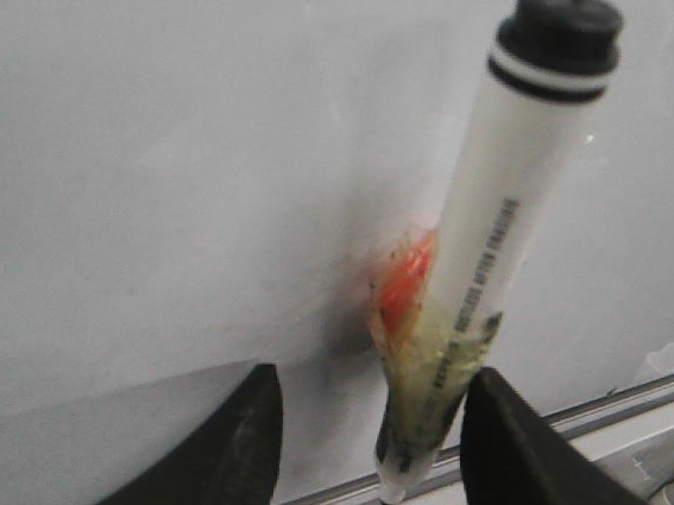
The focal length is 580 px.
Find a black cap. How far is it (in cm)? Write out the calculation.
Pixel: (562, 29)
Edges: (513, 16), (614, 44)
Apparent span = sqrt((614 - 513)**2 + (44 - 16)**2) = 105 px
Physical span ~ 1.2 cm
Distance from the camera = focal length * physical span / apparent span = 580 * 1.2 / 105 = 6.6 cm
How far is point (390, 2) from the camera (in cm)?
8.6
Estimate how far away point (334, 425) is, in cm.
16.1
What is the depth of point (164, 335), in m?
0.110
